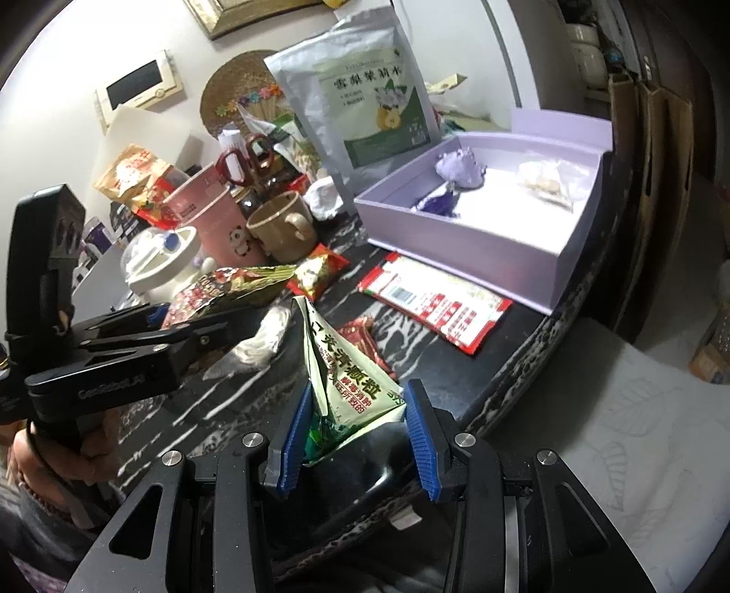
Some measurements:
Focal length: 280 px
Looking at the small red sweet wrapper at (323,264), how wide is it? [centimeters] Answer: About 4 cm
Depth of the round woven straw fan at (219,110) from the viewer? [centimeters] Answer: About 43 cm
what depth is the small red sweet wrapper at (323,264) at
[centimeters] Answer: About 30 cm
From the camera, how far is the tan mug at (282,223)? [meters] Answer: About 0.33 m
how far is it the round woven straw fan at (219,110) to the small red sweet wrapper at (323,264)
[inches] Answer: About 19 in
